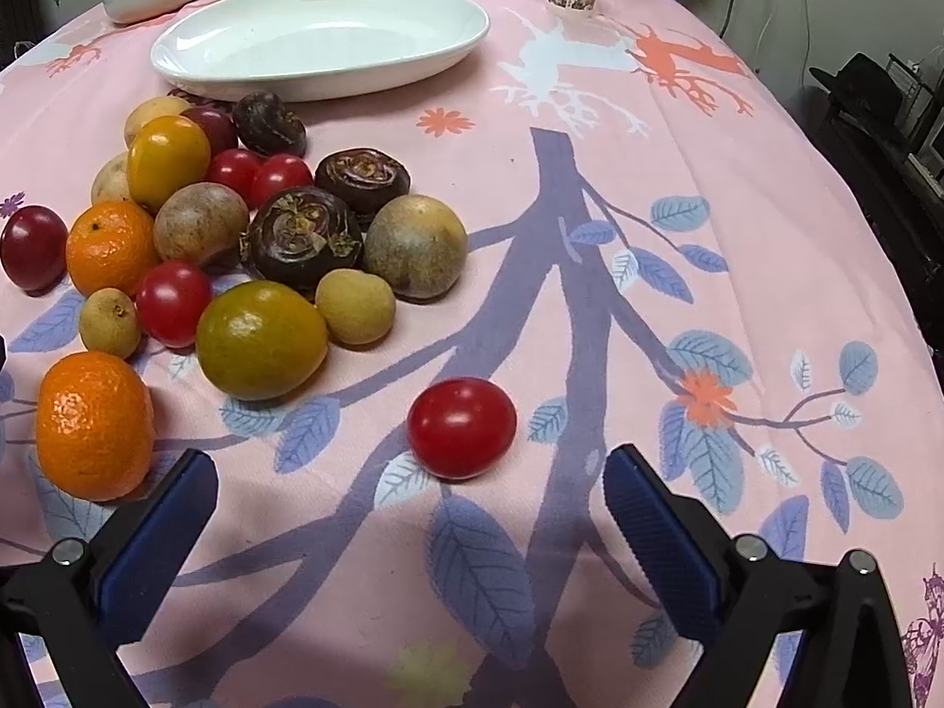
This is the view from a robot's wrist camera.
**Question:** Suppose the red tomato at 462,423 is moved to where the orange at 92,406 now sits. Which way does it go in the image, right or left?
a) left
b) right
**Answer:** a

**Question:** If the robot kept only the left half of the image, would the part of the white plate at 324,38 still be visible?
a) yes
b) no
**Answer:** a

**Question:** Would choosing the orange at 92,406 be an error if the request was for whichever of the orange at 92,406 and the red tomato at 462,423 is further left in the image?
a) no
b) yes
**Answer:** a

